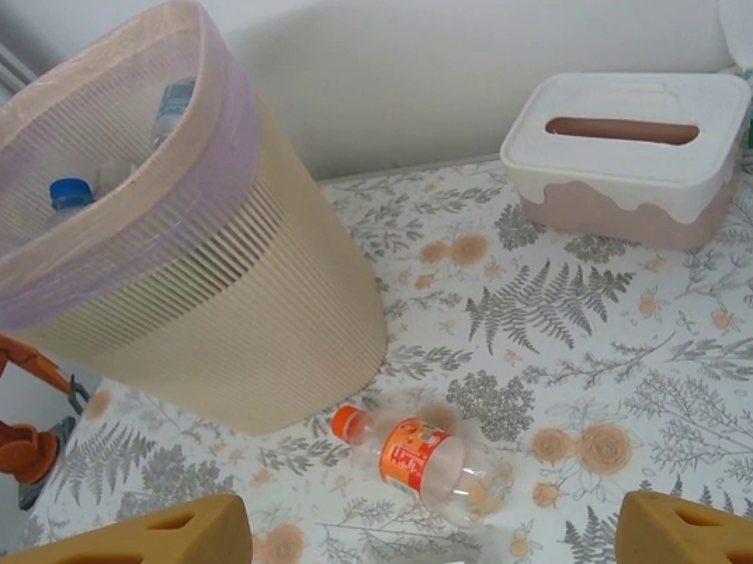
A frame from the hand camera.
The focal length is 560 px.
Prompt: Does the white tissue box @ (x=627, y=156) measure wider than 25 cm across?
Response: No.

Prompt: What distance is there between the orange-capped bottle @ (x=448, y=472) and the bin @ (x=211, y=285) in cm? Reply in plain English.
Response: Somewhere around 21.5 cm.

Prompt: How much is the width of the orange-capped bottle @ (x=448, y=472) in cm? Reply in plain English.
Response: Probably around 5.4 cm.

